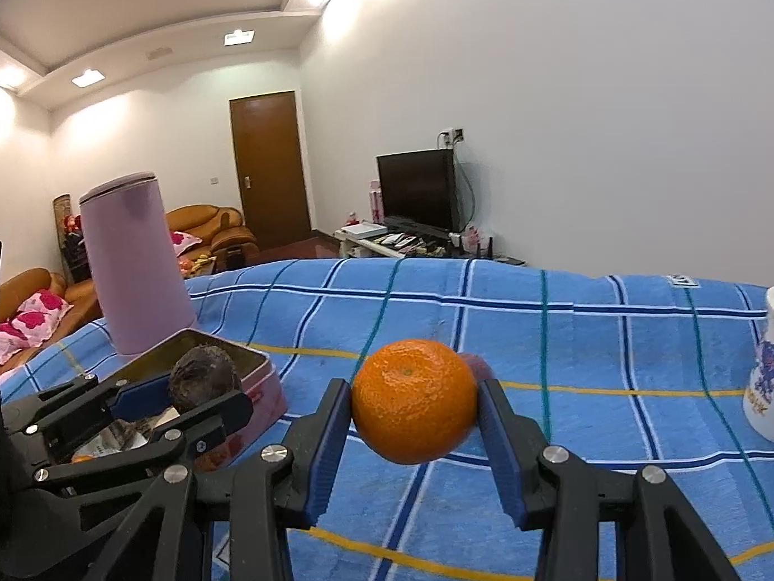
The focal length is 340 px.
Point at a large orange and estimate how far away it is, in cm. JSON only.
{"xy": [415, 401], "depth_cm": 10.5}
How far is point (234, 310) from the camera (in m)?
0.40
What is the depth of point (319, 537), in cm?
14.9
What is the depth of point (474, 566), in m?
0.13
